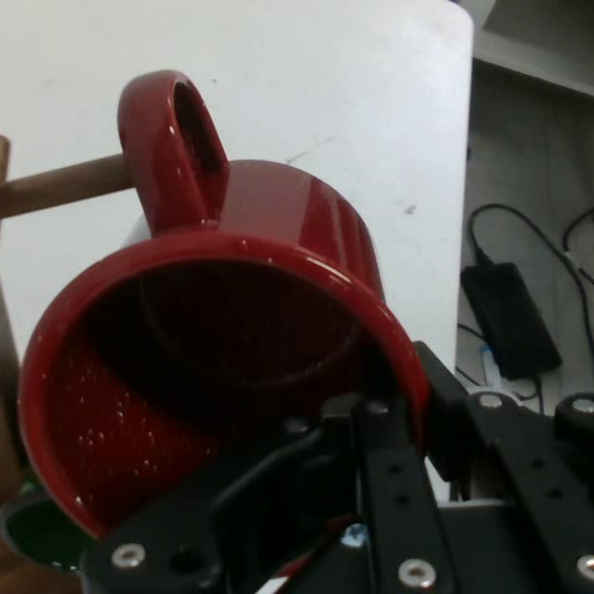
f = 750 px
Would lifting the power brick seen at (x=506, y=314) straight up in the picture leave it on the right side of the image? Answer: yes
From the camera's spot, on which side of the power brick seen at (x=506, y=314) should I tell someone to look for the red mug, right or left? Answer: left
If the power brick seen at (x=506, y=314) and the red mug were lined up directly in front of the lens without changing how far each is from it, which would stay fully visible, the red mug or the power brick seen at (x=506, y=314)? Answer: the red mug
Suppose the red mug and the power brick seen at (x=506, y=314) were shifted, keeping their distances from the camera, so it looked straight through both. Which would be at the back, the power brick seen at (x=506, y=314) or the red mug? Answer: the power brick
